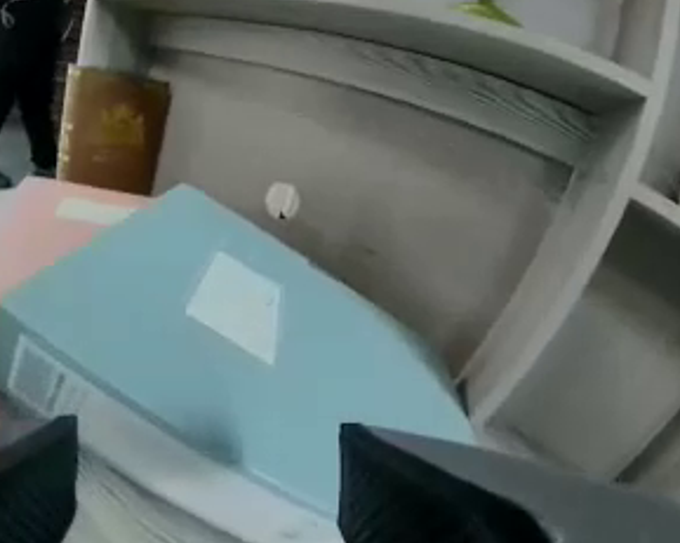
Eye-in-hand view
the point at (62,163) camera depth: 15 inches.
viewer distance to the point at (111,76): 15 inches.
further back: the point at (132,349) or the point at (429,95): The point at (429,95).
